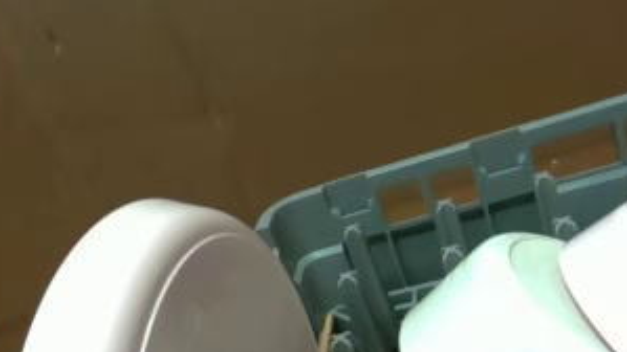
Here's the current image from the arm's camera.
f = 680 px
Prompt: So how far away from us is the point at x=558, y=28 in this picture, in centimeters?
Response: Approximately 56.8 cm.

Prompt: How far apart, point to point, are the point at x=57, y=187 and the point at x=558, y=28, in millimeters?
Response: Approximately 465 mm.

